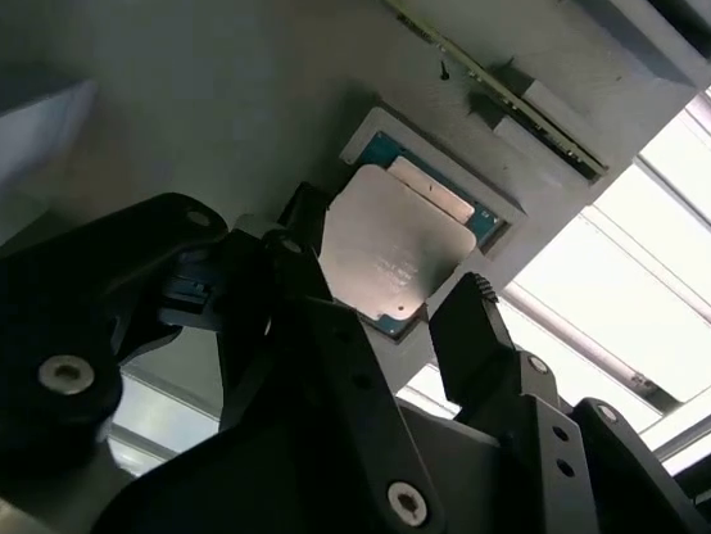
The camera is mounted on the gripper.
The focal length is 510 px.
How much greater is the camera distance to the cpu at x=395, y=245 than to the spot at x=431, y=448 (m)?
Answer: About 0.07 m further away.
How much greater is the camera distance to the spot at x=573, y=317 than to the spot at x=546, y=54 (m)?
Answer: About 0.05 m further away.
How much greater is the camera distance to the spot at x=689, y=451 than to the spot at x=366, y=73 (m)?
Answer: About 0.08 m further away.
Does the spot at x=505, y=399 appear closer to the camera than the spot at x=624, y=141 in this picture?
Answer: Yes.
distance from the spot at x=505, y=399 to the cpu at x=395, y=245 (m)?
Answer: Roughly 0.06 m.
